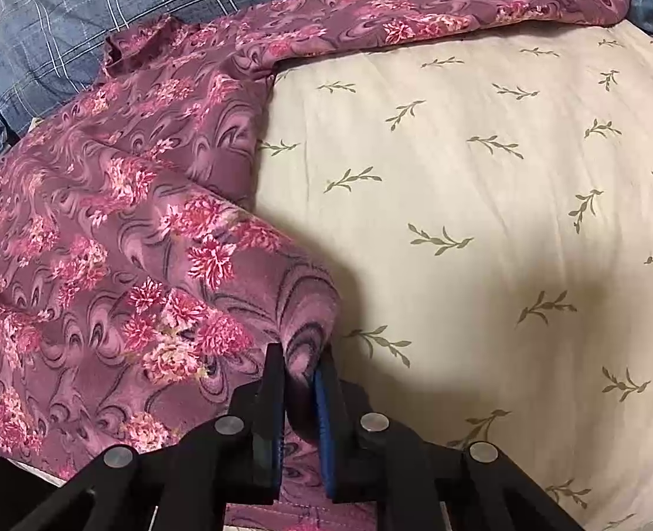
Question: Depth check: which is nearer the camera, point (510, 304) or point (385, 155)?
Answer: Point (510, 304)

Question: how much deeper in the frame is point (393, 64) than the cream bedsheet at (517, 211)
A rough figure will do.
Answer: 0.06 m

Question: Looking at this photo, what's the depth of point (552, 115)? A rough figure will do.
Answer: 0.15 m

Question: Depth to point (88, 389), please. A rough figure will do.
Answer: 0.15 m

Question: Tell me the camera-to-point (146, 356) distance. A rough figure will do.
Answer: 0.15 m

